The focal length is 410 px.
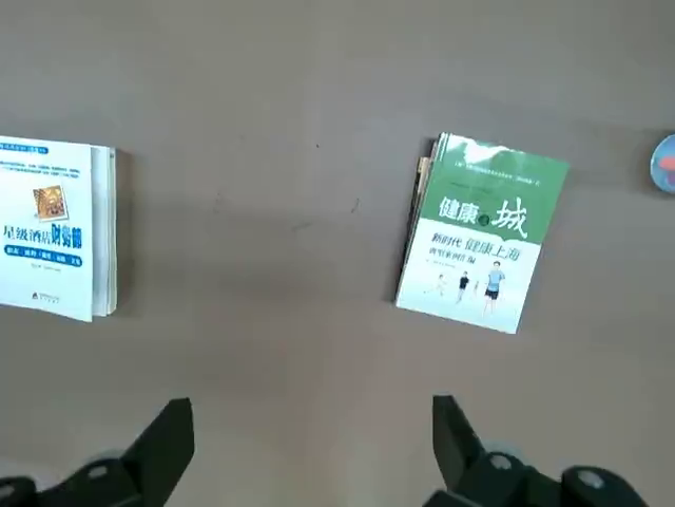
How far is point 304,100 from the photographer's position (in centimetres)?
55.4

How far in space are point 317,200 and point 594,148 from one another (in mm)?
392

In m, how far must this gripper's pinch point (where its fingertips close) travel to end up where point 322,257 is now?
0.442

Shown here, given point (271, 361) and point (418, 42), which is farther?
point (271, 361)

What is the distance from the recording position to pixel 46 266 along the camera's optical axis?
0.561m

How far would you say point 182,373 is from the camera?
0.629m

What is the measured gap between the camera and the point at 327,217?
58.3 cm

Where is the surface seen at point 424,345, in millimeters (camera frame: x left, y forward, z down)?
(-130, 619, 137)

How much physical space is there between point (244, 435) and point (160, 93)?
1.722ft

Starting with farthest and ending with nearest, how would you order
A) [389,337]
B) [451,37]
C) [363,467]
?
1. [363,467]
2. [389,337]
3. [451,37]

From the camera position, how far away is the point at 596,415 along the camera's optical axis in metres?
0.639

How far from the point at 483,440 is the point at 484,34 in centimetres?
60.1

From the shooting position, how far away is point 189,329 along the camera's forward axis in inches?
24.23

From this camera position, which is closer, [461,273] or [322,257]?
[461,273]

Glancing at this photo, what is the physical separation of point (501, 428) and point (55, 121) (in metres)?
0.799

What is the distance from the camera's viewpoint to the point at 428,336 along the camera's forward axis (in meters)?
0.616

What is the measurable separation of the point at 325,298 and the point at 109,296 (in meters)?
0.317

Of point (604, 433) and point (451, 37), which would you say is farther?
point (604, 433)

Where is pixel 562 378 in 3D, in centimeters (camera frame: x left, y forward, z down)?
(-34.6, 62.8, 19.1)

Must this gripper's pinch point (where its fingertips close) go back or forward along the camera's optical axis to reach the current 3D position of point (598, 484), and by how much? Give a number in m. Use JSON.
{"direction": "back", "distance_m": 0.070}

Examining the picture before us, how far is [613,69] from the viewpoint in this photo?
1.787 feet

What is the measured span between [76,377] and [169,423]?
63.9 centimetres

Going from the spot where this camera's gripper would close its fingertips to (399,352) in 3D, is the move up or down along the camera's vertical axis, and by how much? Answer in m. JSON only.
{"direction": "down", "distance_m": 0.093}

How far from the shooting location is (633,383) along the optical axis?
629 mm

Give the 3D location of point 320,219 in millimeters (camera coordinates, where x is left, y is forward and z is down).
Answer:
(27, 584, -51)

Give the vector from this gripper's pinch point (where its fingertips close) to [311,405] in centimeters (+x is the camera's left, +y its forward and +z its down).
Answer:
(3.4, 48.2, 18.0)

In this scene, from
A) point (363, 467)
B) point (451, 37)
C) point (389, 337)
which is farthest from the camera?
point (363, 467)
